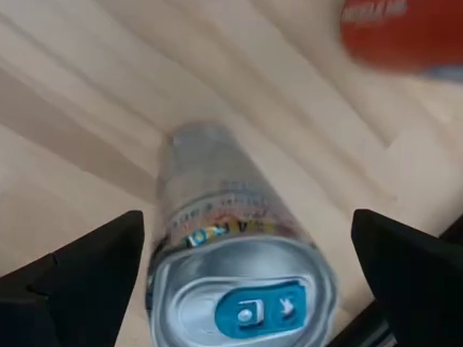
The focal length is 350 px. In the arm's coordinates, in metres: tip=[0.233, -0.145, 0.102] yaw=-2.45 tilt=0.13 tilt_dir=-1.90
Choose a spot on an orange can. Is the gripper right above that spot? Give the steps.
Orange can: at (455, 23)
Where the gripper would land: (253, 221)
Error right in the image ≈ 0.079 m
Error up in the image ≈ 0.062 m
Image right, in the arm's axes = (cos(yaw), sin(yaw)) = (cos(-2.45), sin(-2.45)) = (-0.770, -0.638)
Image up, in the arm's axes = (-sin(yaw), cos(yaw)) = (0.638, -0.770)
Move = error right · image right + error up · image up = 0.079 · (-0.770, -0.638) + 0.062 · (0.638, -0.770) = (-0.021, -0.098) m
New position = tip + move = (0.233, -0.145) + (-0.021, -0.098) = (0.212, -0.243) m
Length of the move = √((-0.021)² + (-0.098)²) = 0.100 m
Lined up (within 0.02 m)? 0.100 ≥ 0.02, so no
